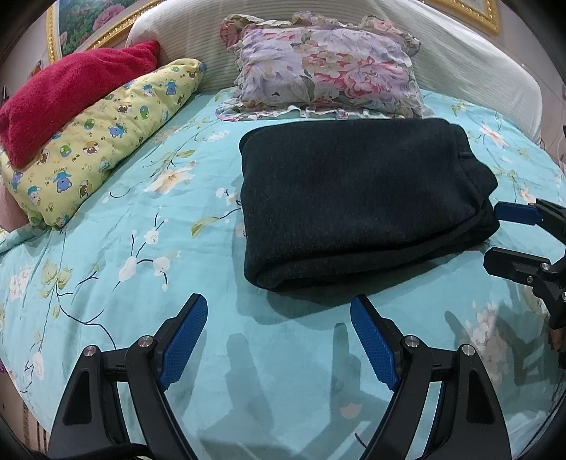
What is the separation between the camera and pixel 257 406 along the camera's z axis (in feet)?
0.320

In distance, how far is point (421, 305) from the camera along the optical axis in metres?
0.129

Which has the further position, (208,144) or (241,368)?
(208,144)

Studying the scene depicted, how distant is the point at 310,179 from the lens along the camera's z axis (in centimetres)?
14.3

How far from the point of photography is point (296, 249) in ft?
0.366

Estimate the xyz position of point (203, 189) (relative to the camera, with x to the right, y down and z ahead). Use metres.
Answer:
(-0.083, -0.052, 0.228)

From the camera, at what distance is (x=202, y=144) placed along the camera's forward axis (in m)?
0.304

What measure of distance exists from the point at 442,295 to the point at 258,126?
344mm

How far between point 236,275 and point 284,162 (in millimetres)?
89

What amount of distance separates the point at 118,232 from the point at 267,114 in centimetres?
30.8

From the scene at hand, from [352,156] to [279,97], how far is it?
0.928 feet

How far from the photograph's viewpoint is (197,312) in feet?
0.338

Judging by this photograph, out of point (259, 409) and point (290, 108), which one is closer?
point (259, 409)

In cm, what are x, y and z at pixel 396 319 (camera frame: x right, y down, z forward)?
(8.1, 5.6, 12.5)

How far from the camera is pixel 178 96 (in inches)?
15.00

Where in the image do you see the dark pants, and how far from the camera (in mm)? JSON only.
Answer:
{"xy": [360, 199], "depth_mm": 135}

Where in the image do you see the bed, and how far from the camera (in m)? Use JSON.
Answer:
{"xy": [142, 269], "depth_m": 0.160}

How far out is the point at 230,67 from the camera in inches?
15.78

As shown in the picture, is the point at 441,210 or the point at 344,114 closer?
the point at 441,210
